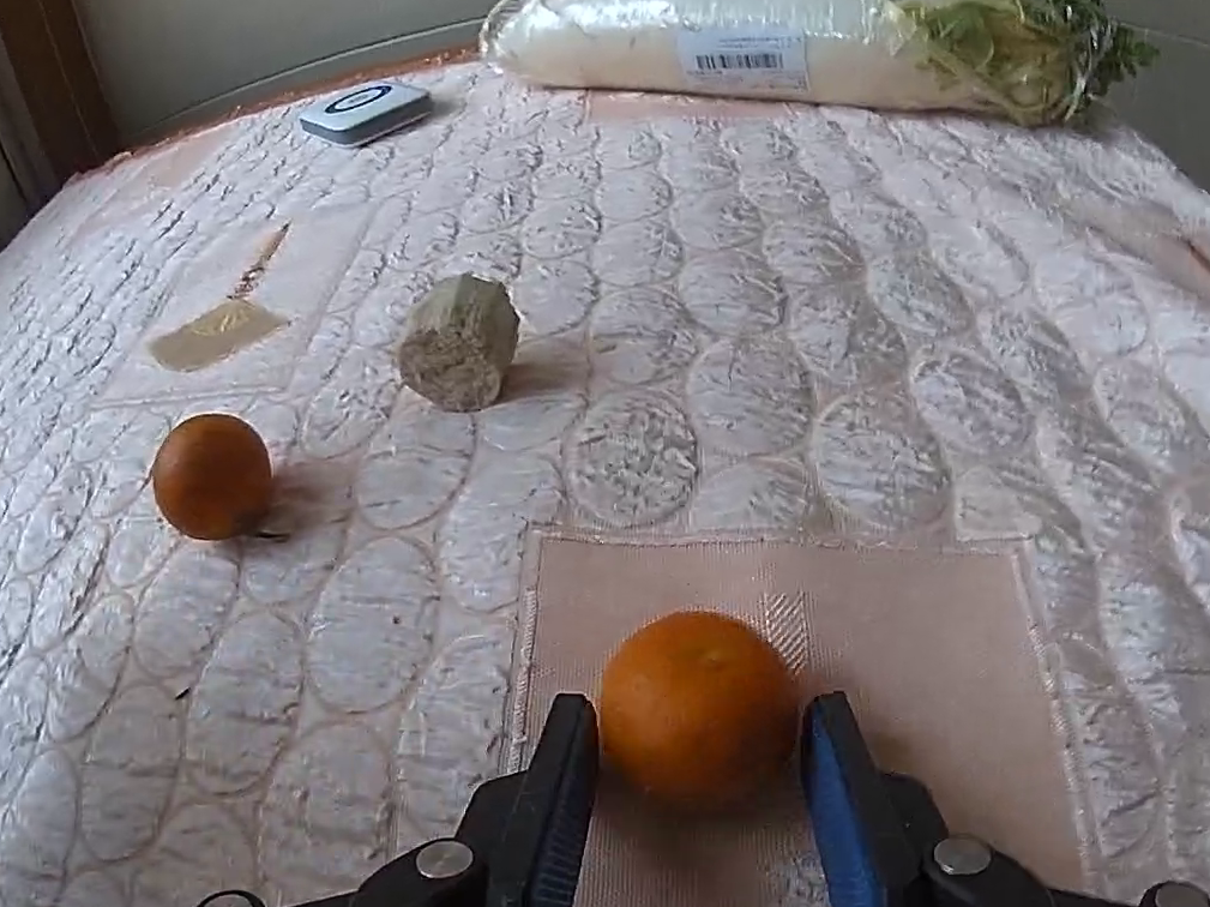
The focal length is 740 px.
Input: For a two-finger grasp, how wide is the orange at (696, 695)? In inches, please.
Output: 1.2 in.
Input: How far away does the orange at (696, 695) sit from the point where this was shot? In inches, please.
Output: 4.2 in.
